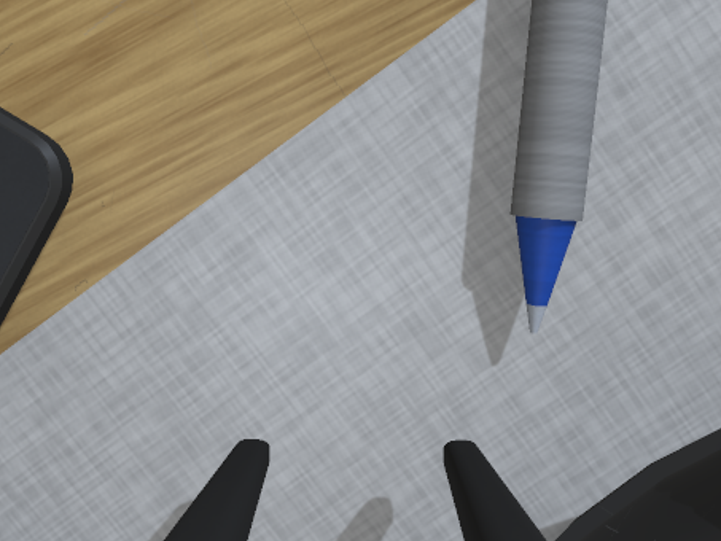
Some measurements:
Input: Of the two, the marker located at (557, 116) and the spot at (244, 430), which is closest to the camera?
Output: It's the marker located at (557, 116).
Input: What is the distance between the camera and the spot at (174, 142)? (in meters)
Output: I'd estimate 0.143 meters.
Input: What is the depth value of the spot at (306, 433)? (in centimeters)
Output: Estimated at 15.0 centimeters.
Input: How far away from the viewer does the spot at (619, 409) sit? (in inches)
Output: Roughly 5.8 inches from the viewpoint.
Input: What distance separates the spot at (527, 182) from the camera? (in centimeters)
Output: Around 12.9 centimeters.
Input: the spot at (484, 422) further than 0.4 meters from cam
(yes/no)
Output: No.
